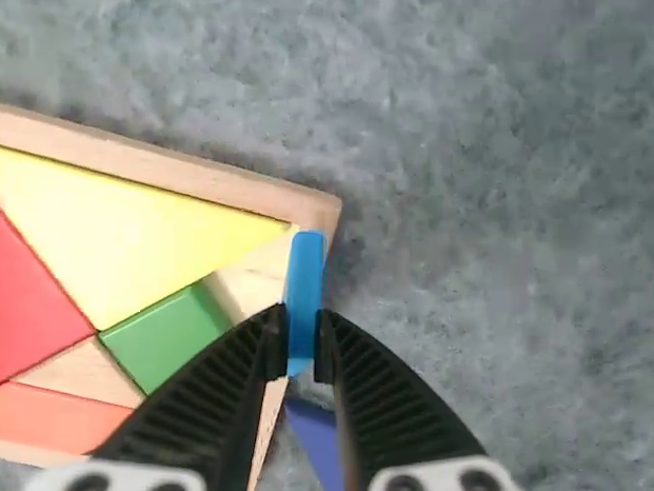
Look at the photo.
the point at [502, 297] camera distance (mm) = 161
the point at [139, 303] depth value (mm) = 153
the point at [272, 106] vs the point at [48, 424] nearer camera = point at [272, 106]
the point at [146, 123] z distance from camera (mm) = 141
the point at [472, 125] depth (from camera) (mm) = 141
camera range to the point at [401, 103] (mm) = 139
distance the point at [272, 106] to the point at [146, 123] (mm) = 38
